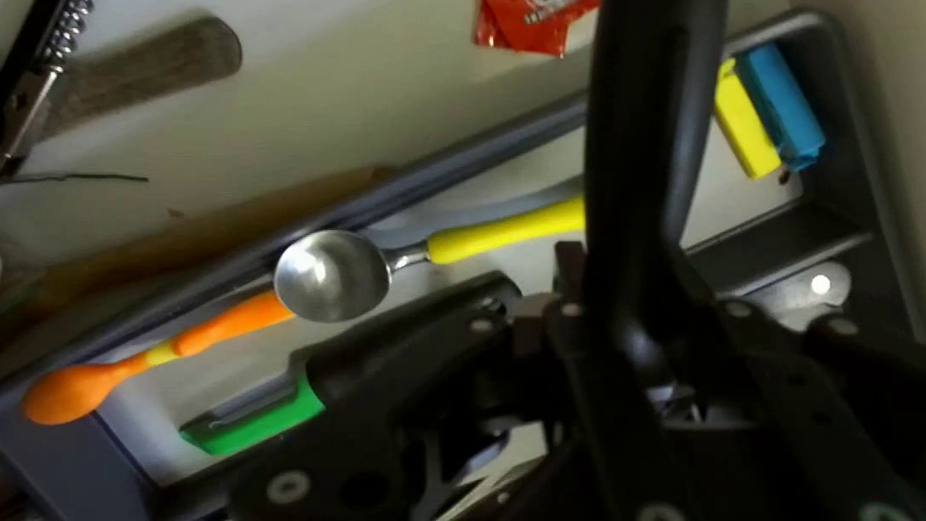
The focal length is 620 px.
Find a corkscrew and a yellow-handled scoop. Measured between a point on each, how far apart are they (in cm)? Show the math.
Corkscrew: at (14, 109), depth ≈ 28.7 cm
Yellow-handled scoop: at (336, 271), depth ≈ 28.7 cm
Gap in the image plane ≈ 16.5 cm
Depth gap = 28.7 - 28.7 = 0.0 cm
Total distance = √(gap in the image plane² + depth gap²) = √(16.5² + 0.0²) = 16.5 cm
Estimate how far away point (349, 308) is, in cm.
29.3
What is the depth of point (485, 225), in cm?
30.3
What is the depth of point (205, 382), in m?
0.33
